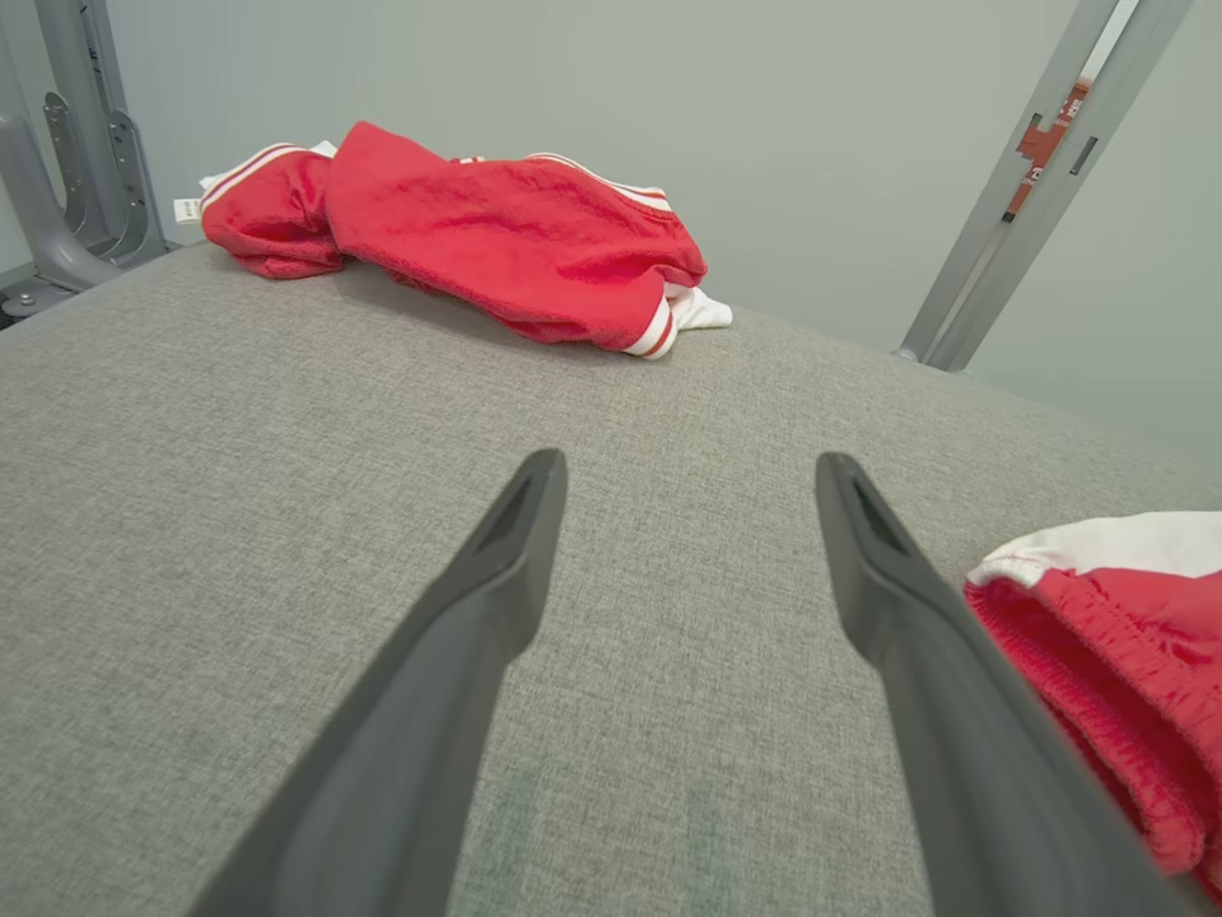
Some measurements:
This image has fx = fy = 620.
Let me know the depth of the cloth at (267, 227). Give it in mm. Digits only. 304
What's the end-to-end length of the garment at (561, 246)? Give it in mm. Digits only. 220
